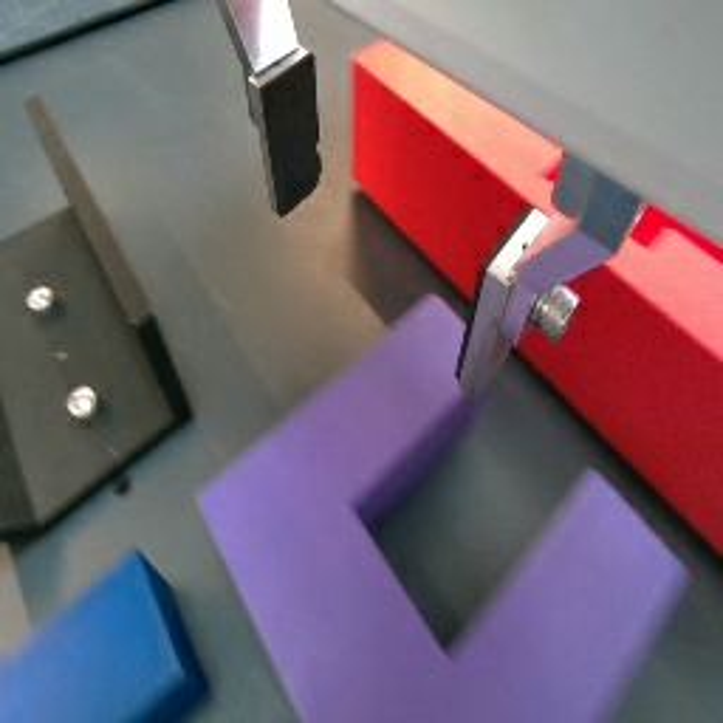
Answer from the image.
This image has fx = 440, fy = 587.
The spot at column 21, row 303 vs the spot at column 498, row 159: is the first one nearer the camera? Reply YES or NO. NO
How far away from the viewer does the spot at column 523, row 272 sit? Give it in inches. about 4.3 inches
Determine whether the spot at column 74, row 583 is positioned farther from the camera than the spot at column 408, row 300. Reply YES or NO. NO
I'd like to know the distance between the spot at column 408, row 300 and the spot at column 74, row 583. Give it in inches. about 6.0 inches
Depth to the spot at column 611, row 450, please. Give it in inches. about 6.8 inches
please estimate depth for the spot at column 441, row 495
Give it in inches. about 6.4 inches
